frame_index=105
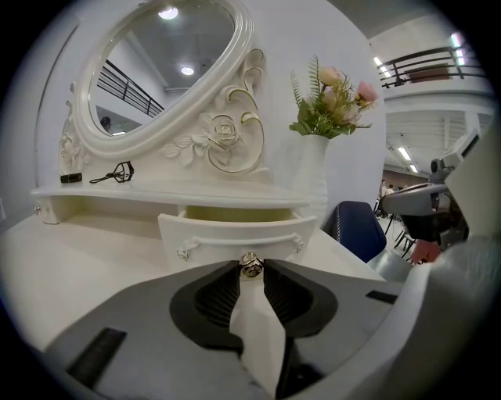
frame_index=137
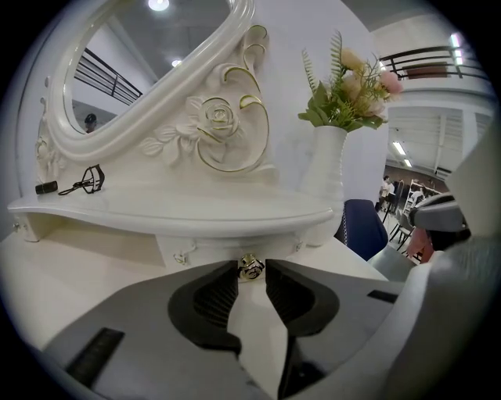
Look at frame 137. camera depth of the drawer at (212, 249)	102 mm
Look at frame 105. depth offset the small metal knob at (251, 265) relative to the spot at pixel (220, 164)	-134 mm
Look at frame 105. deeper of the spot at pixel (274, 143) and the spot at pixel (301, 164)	The spot at pixel (274, 143)
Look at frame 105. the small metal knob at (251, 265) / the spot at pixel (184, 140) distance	250 mm
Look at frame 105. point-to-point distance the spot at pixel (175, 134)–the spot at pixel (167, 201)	172 mm
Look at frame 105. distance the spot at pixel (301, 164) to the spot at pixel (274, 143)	100 mm
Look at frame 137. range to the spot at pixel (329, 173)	163 mm
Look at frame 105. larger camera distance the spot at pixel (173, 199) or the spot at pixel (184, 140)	The spot at pixel (184, 140)
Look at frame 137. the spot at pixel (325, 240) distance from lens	186 mm
